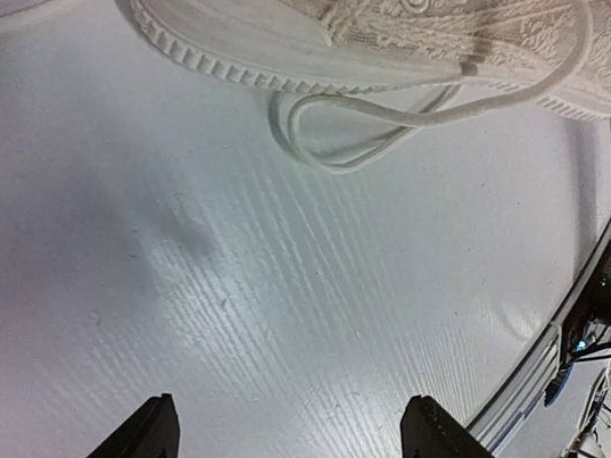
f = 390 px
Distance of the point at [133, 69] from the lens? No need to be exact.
Somewhere near 5 in.
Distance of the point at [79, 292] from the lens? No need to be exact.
Somewhere near 5 in.
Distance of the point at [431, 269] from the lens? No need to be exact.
Somewhere near 9 in.
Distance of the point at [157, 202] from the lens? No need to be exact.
Somewhere near 5 in.
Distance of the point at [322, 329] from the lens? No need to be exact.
Somewhere near 8 in.
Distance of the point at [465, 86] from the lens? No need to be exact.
Somewhere near 9 in.
